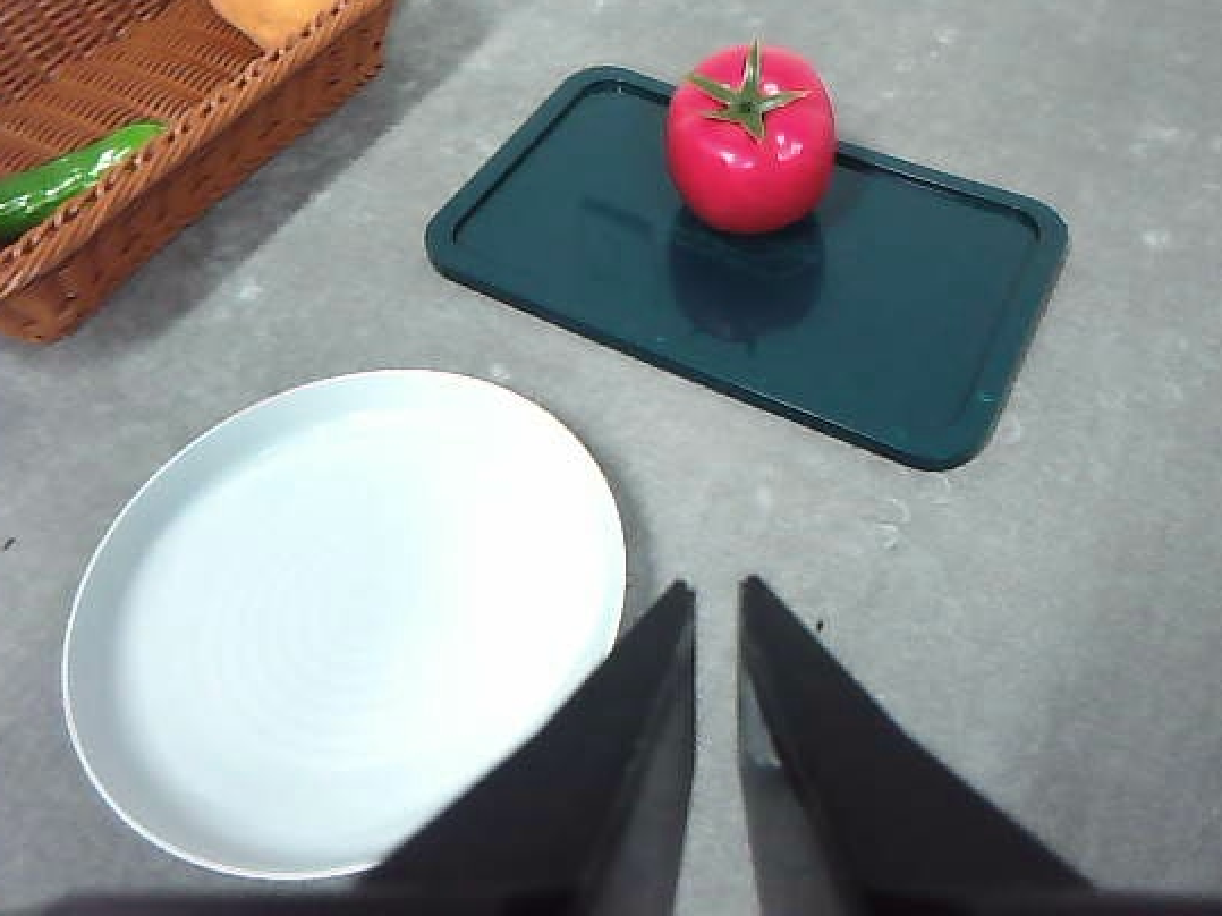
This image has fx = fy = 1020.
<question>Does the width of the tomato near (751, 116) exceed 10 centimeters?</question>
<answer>Nope.</answer>
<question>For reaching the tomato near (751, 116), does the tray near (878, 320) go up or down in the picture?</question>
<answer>up</answer>
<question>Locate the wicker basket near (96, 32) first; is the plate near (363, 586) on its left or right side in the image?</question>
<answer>right</answer>
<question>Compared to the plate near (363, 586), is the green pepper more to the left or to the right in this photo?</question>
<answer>left</answer>
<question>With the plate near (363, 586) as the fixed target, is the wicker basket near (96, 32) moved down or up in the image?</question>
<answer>down</answer>
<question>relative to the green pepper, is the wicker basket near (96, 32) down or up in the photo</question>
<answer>up</answer>
